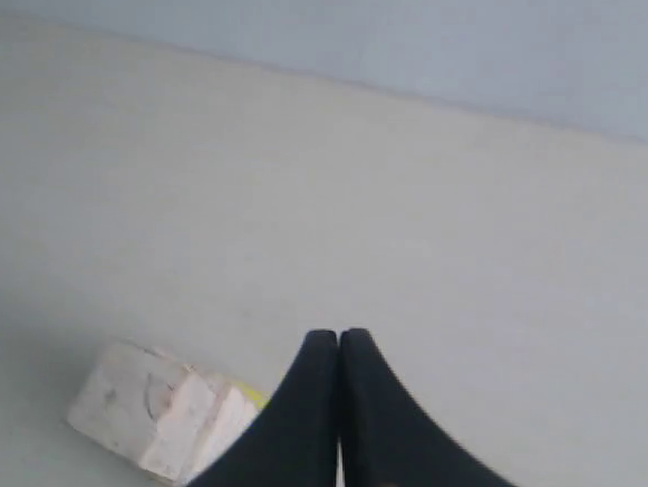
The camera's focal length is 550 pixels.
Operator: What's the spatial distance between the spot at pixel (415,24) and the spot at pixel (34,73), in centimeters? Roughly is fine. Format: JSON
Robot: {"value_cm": 50}
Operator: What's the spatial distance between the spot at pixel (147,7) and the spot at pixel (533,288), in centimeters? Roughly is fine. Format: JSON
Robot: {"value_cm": 52}
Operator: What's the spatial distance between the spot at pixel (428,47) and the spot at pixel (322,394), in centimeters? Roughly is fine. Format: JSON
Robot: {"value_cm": 49}
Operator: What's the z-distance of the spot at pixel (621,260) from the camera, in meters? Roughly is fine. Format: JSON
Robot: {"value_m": 0.46}
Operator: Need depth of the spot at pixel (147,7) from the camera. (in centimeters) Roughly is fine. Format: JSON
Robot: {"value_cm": 64}
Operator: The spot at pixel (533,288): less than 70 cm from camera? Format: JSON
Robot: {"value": true}
